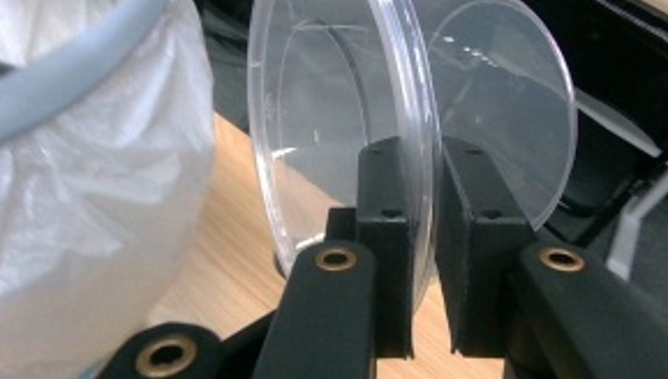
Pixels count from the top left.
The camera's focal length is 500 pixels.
Less than 20 centimeters between the lens and the white bin bag located at (54,218)? True or false?
Answer: True
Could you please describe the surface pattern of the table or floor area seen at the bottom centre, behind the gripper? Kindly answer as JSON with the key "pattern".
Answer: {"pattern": "wood grain"}
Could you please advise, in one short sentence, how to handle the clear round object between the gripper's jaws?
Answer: Please grip it gently by the rim so that the clear material doesn't crack or get scratched.
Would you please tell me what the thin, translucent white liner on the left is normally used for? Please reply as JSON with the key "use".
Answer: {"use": "lining a bin to hold rubbish"}
which one closer to camera, the spot at (54,183) or the spot at (606,172)?
Answer: The spot at (54,183) sits closer.
